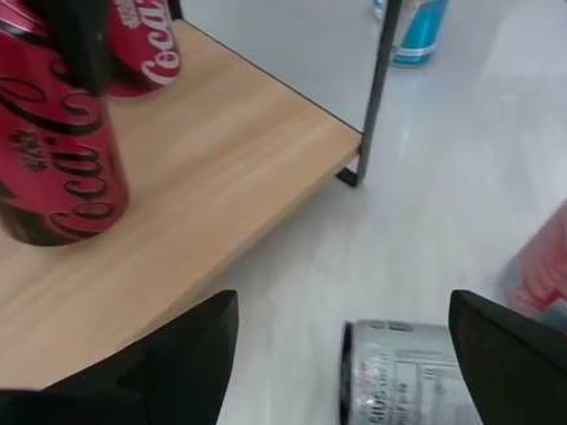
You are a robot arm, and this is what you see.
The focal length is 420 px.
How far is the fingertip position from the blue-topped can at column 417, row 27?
12.4 inches

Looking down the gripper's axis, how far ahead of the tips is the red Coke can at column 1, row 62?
2.2 inches

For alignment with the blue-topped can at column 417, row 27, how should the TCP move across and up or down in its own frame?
3.3 inches right and 4.0 inches up

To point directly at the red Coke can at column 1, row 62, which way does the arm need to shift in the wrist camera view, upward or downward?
up

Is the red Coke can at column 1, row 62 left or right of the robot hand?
left

